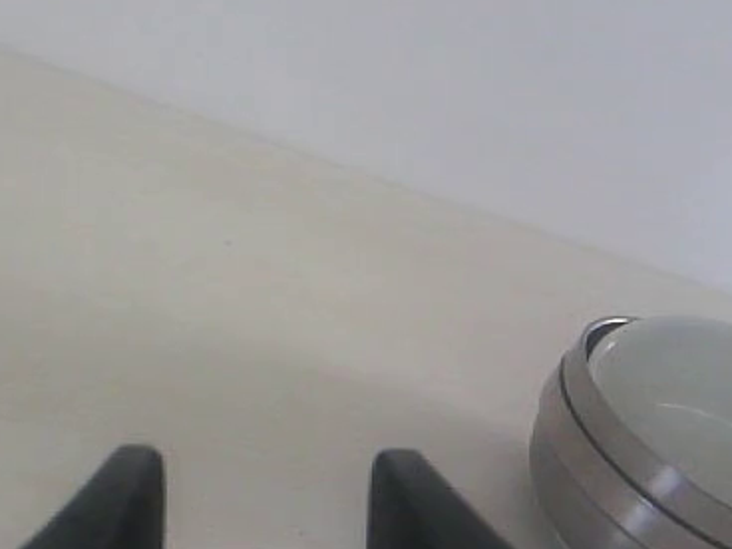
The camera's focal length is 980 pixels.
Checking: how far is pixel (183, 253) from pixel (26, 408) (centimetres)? Roughly 16.4 cm in a straight line.
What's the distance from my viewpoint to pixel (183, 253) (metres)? Depth: 0.529 m.
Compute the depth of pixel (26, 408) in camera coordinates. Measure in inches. That's 15.1 in.
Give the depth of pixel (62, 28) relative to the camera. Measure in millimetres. 644 mm.
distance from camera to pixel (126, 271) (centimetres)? Roughly 49.0 cm.
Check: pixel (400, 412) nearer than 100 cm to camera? yes
